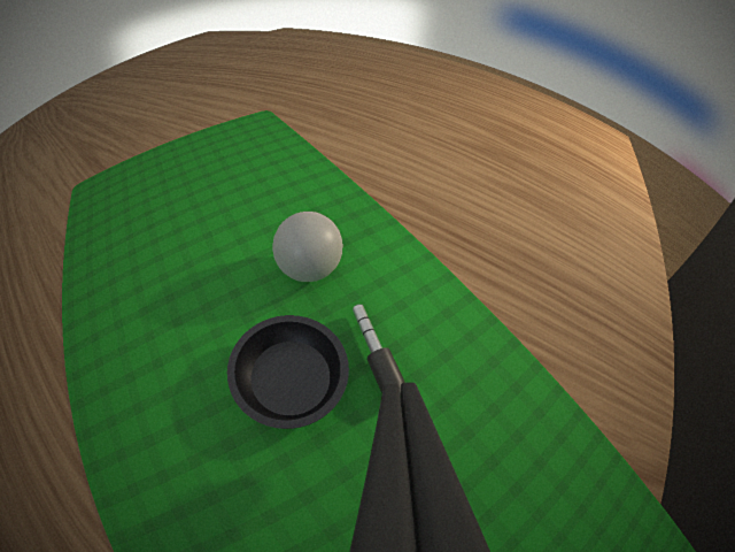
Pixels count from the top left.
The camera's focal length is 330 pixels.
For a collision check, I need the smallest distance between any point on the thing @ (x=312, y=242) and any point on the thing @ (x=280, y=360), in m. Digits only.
0.022
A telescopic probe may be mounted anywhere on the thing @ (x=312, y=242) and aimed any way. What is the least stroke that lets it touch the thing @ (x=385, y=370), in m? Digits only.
0.023
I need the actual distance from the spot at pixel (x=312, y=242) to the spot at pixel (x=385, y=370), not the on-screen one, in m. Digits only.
0.073
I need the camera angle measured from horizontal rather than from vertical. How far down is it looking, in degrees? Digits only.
51
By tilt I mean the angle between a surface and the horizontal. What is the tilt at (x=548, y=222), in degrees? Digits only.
0
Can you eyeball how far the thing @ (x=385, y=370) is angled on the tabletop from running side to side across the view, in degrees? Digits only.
68
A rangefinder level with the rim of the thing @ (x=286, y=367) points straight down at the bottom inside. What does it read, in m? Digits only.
0.011
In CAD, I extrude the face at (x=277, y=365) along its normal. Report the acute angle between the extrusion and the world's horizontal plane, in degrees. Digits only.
90
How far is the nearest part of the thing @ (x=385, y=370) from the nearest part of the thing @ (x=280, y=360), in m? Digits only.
0.011
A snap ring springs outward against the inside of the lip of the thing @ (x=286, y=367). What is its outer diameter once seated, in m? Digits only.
0.050
